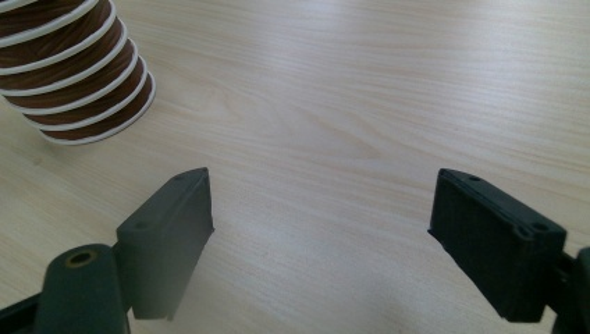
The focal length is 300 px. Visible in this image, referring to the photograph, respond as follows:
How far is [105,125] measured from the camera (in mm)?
203

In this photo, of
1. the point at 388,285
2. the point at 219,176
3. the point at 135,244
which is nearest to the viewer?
the point at 135,244

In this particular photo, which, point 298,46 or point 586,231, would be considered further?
point 298,46

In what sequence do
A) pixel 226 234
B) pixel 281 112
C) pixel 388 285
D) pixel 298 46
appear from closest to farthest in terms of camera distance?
pixel 388 285 < pixel 226 234 < pixel 281 112 < pixel 298 46

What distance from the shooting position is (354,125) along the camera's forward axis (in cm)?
19.6

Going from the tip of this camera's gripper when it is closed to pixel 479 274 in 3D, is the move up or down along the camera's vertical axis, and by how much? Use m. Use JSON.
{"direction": "down", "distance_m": 0.022}

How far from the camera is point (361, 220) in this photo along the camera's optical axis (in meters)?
0.157

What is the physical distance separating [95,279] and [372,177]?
142mm

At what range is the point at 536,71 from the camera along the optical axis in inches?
8.41

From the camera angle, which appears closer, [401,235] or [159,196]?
[159,196]

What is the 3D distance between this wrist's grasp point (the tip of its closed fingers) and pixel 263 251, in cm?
5.8

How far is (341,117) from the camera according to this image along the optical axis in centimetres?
20.2

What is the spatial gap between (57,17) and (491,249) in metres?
0.213

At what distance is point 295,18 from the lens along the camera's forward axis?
0.927 feet

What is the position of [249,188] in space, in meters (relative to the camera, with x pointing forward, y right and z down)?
(0.174, -0.026, 0.013)

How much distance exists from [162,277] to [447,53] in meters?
0.250

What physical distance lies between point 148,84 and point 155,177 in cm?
8.4

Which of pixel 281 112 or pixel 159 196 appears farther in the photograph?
pixel 281 112

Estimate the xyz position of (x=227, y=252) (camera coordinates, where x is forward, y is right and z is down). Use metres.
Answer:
(0.152, -0.034, 0.043)

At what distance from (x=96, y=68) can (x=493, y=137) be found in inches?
9.52

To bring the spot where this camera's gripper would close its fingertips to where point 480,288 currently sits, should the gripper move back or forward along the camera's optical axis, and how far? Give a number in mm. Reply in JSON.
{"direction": "back", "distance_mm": 33}

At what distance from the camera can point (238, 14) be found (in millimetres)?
296

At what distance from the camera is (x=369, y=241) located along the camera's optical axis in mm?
150

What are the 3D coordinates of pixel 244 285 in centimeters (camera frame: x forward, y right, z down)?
(14.2, -2.4, 5.6)

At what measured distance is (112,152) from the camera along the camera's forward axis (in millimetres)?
199

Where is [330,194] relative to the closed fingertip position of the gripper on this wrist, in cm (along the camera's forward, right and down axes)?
(5.5, 1.1, 0.9)

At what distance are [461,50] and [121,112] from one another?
25.6 cm
